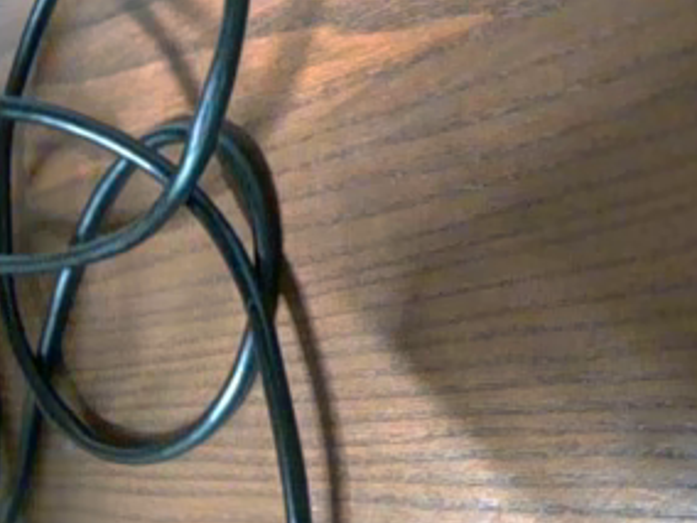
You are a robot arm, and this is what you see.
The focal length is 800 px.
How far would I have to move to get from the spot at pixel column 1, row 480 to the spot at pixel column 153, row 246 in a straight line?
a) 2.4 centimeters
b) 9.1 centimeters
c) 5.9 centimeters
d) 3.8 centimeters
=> b
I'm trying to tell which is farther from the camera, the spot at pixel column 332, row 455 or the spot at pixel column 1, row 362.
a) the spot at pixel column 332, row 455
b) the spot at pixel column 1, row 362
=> b
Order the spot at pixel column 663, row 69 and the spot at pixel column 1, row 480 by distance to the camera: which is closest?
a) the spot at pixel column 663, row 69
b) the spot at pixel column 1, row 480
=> a
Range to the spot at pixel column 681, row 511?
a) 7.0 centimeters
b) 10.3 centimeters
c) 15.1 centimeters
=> b
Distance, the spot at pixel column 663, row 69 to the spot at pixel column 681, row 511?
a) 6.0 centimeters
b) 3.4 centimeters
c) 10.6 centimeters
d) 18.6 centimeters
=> a
